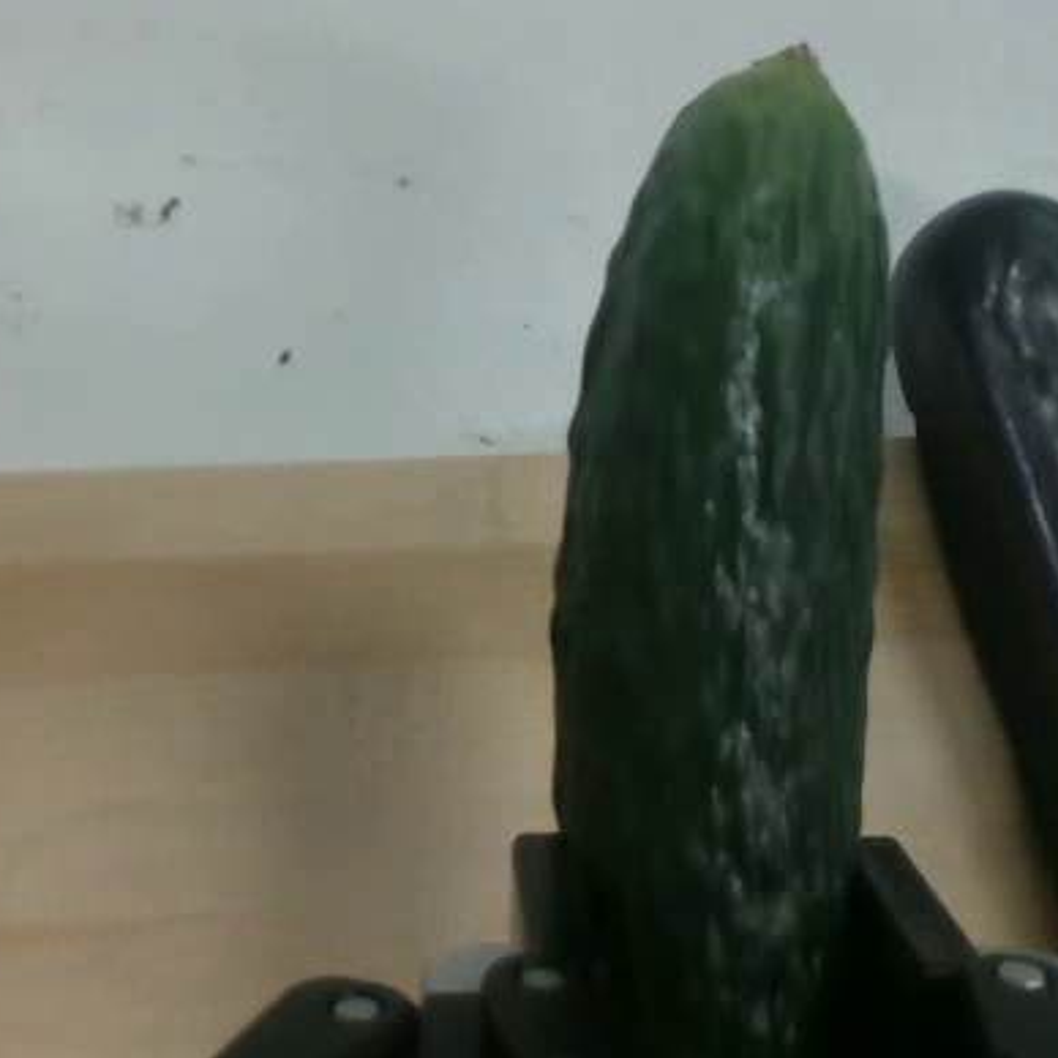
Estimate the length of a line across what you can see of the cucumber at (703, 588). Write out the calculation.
Real span ≈ 3.2 cm
Edge pixels: (554, 579), (869, 600)
Span in the image = √((869 − 554)² + (600 − 579)²) = 316 px
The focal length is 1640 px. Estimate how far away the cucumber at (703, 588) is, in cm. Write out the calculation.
Depth = focal length × real span ÷ span in the image = 1640 × 3.2 ÷ 316 = 16.6 cm
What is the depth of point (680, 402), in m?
0.159
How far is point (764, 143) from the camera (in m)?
0.163
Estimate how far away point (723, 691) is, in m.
0.156
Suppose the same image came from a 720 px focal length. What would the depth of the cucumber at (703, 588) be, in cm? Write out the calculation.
Depth = focal length × real span ÷ span in the image = 720 × 3.2 ÷ 316 = 7.3 cm
